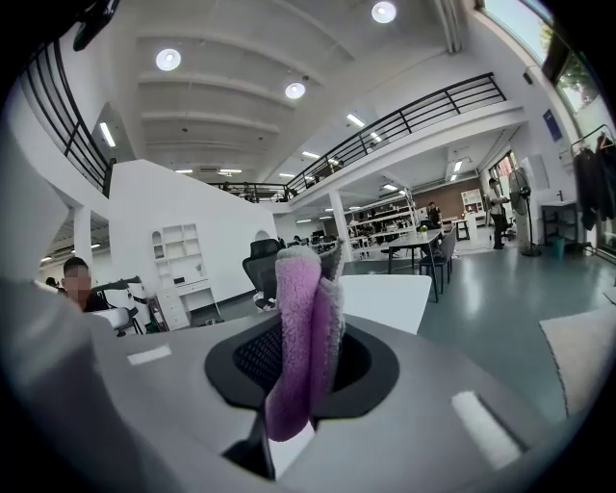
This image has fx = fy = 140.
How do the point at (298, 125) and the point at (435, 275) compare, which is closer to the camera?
the point at (435, 275)

